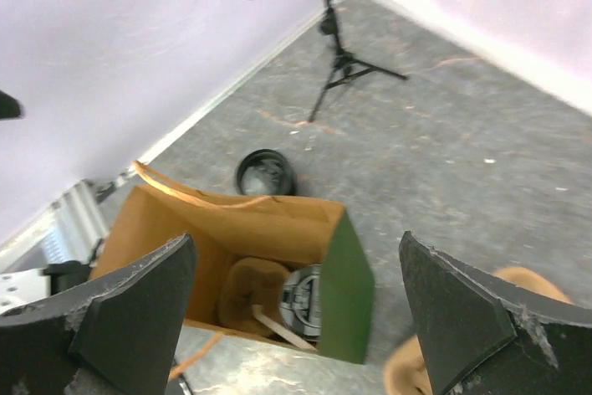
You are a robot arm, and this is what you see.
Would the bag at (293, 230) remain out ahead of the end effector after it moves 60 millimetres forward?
yes
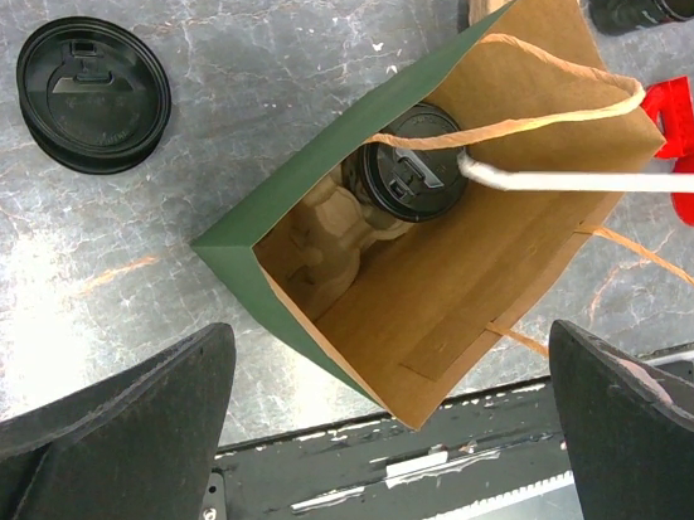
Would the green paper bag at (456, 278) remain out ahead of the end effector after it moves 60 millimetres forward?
yes
